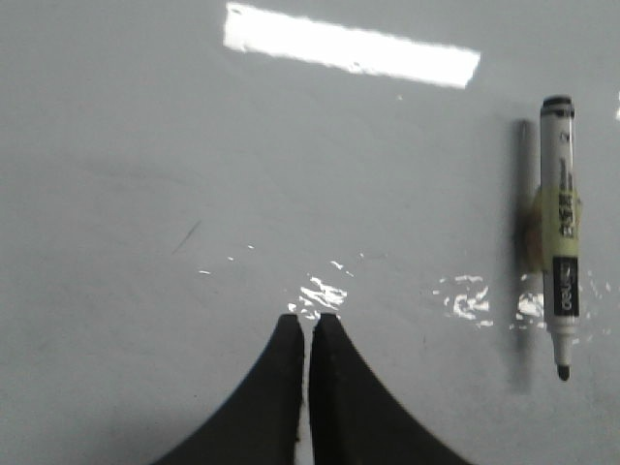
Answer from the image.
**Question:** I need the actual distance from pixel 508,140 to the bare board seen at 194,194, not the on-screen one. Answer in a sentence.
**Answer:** The distance of pixel 508,140 from the bare board seen at 194,194 is about 16.3 cm.

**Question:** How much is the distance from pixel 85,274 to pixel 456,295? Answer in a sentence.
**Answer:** The distance of pixel 85,274 from pixel 456,295 is about 17.1 cm.

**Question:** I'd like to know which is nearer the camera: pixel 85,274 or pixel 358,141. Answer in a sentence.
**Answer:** Of pixel 85,274 and pixel 358,141, the lower depth value goes to pixel 85,274.

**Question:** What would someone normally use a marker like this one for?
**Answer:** Writing or drawing

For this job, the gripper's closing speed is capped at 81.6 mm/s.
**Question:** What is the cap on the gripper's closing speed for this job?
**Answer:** The gripper's closing speed is capped at 81.6 mm/s.

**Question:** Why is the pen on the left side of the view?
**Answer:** The pen is actually on the right side of the view.

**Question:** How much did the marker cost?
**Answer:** Can't tell from the photo

